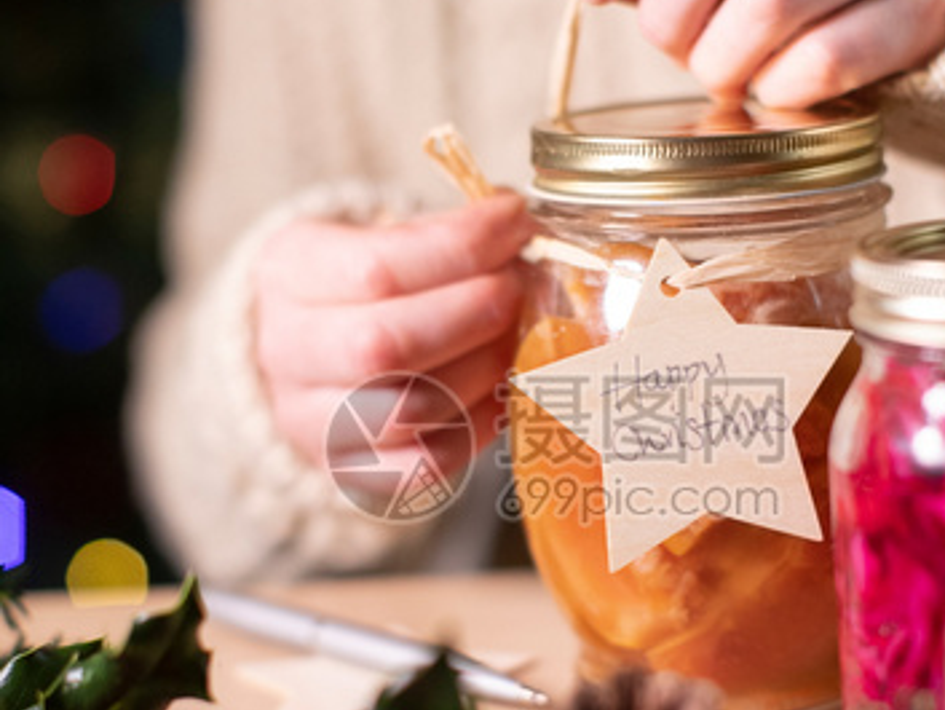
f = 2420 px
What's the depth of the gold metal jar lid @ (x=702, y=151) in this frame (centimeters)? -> 54.5cm
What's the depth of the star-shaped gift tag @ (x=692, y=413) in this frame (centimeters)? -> 55.4cm
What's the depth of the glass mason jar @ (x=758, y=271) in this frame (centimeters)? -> 55.6cm
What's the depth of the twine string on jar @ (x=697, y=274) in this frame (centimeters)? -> 55.1cm
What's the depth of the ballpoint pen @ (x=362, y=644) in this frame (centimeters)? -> 62.3cm
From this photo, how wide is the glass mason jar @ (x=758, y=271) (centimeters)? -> 7.8cm
